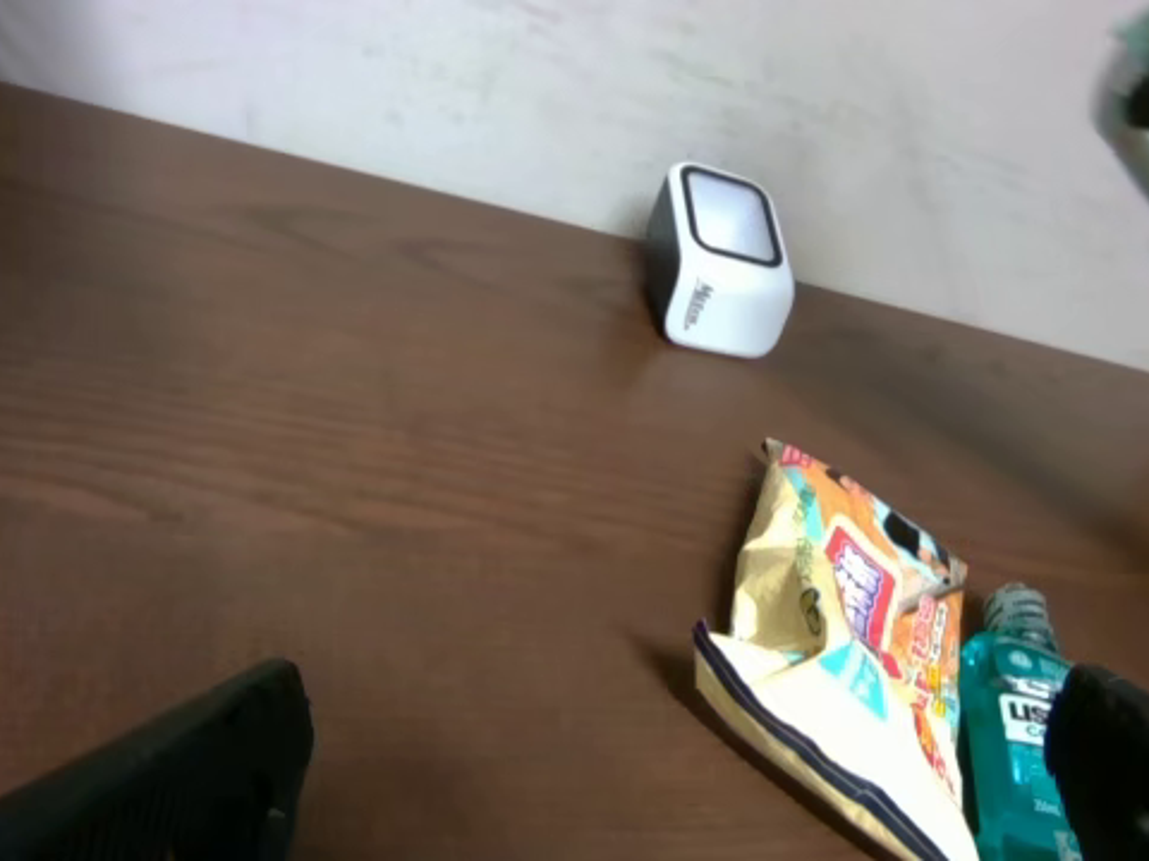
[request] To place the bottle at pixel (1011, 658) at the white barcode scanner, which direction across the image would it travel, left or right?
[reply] Left
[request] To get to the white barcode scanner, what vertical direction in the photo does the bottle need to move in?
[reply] Up
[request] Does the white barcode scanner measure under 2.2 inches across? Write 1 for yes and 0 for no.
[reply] 0
